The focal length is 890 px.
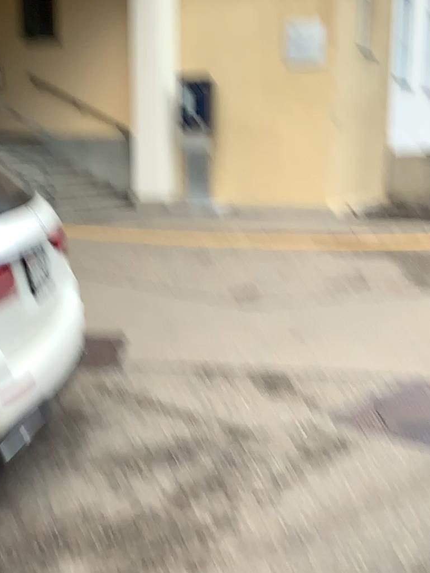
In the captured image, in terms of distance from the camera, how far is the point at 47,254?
11.3 ft

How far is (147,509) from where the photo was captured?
3.15m

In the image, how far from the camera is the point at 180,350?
4.79 meters

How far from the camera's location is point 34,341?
3.06 metres

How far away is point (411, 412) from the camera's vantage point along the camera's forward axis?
13.2 feet

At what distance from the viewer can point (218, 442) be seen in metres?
3.75

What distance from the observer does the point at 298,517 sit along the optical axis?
10.3ft

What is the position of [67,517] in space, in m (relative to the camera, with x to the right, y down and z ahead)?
(-0.51, 0.80, 3.06)

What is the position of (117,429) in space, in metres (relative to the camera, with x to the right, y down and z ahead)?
(-0.42, 0.62, 3.82)

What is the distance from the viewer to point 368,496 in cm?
333

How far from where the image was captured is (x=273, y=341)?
4.91 meters
